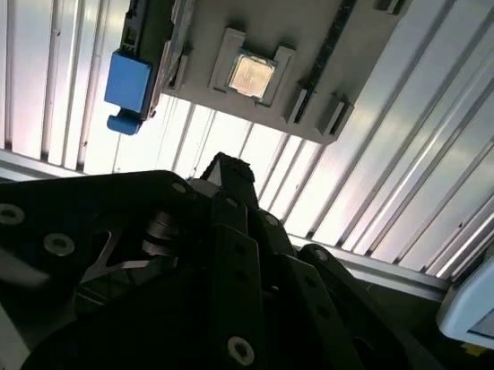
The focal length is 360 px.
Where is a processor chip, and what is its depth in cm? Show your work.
Pixel: (252, 73)
Edges: (244, 95), (257, 57)
Size in pixels = √((257 - 244)² + (95 - 57)²) = 40 px
Physical size ≈ 3.4 cm
Depth = focal length · physical size / size in pixels = 360 · 3.4 / 40 = 30.6 cm
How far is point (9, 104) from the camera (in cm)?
36.3
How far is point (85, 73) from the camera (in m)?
0.342
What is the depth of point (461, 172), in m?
0.376
